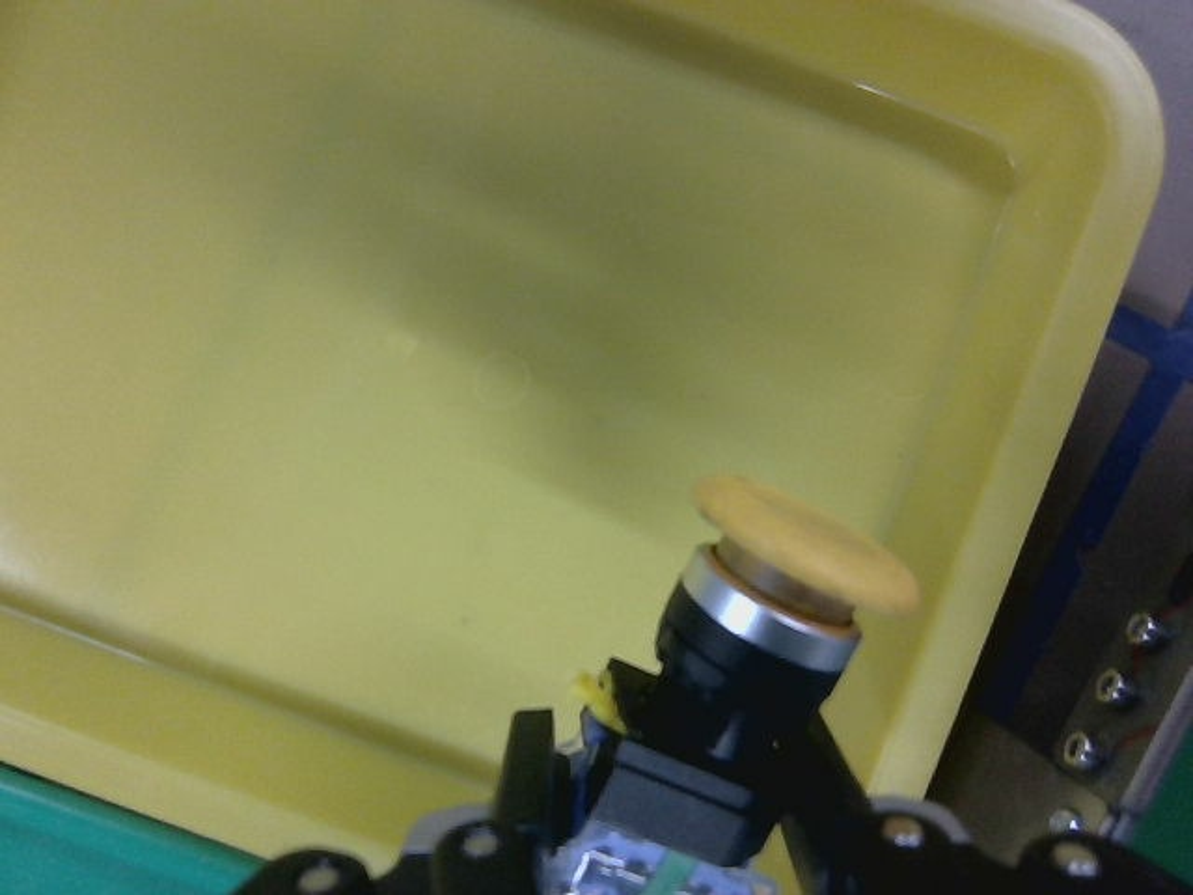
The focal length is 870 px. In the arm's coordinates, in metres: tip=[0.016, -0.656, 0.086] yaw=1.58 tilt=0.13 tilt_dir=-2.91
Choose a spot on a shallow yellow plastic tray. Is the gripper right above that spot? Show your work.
Shallow yellow plastic tray: at (399, 299)
Going straight down, the gripper lands at: (663, 759)
Offset right in the picture ≈ -0.066 m
Offset up in the picture ≈ 0.101 m
Picture right, in the arm's axes = (cos(yaw), sin(yaw)) = (cos(1.58), sin(1.58)) = (-0.009, 1.000)
Picture up, in the arm's axes = (-sin(yaw), cos(yaw)) = (-1.000, -0.009)
Move = offset right * picture right + offset up * picture up = -0.066 * (-0.009, 1.000) + 0.101 * (-1.000, -0.009) = (-0.100, -0.067) m
New position = tip + move = (0.016, -0.656) + (-0.100, -0.067) = (-0.084, -0.723) m
Length of the move = sqrt((-0.100)^2 + (-0.067)^2) = 0.120 m
Lined up (within 0.02 m)? 0.120 >= 0.02, so no
